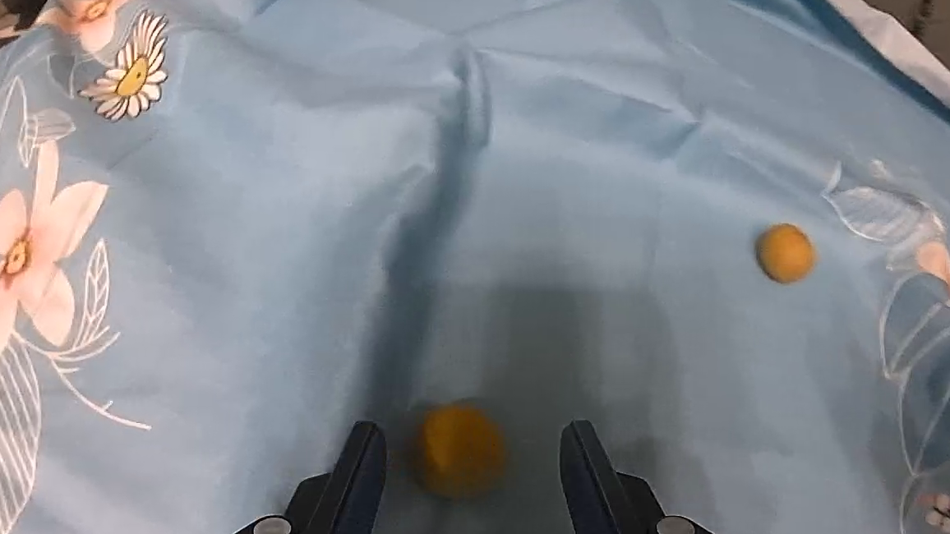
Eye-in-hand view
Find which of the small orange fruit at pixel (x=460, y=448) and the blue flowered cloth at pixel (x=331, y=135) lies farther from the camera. The blue flowered cloth
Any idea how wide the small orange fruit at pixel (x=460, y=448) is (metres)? 0.025 m
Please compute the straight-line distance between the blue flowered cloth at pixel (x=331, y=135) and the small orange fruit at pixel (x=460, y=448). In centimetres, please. 11.5 cm
